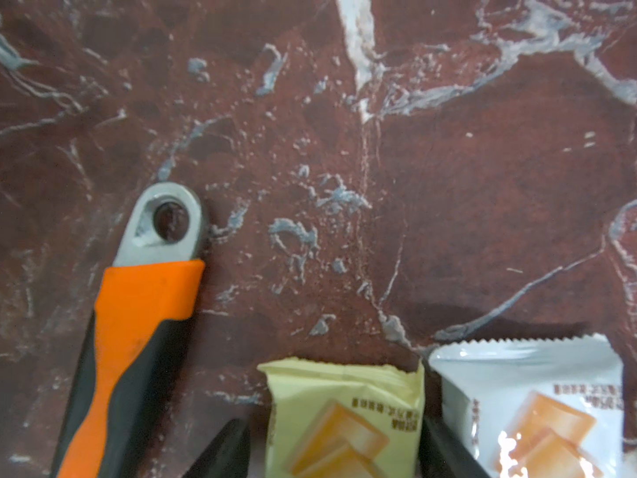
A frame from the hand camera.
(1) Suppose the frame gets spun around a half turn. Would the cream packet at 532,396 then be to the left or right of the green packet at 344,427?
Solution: left
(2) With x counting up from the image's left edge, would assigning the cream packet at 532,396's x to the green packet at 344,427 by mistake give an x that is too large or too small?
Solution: too large
